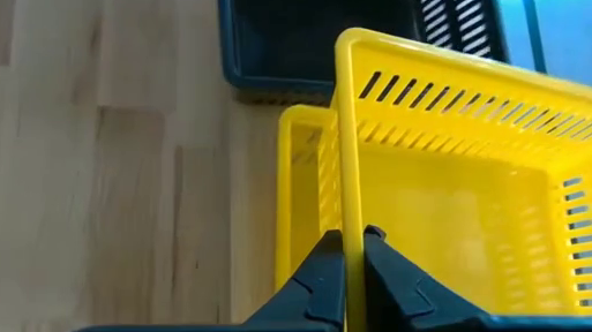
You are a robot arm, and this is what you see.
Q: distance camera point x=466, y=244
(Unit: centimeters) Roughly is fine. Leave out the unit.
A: 18
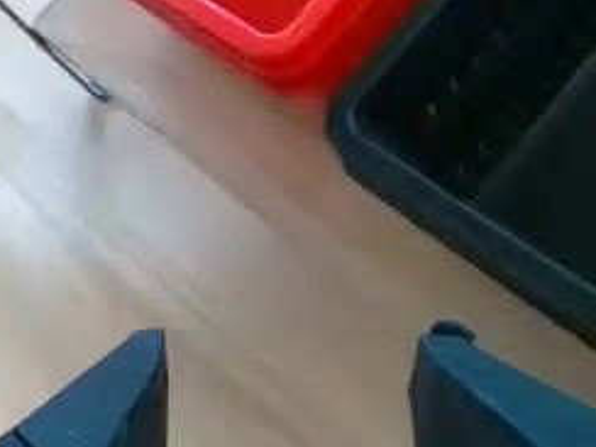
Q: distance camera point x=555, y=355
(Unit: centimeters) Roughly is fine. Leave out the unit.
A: 23
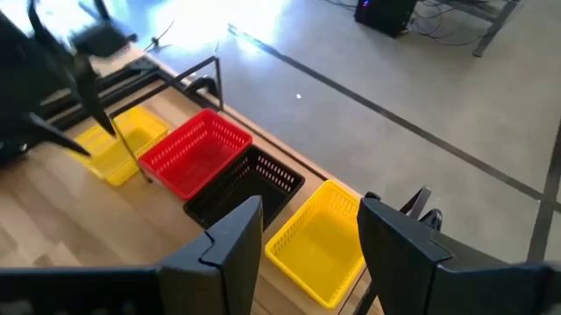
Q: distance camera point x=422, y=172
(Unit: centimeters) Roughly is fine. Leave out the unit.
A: 173
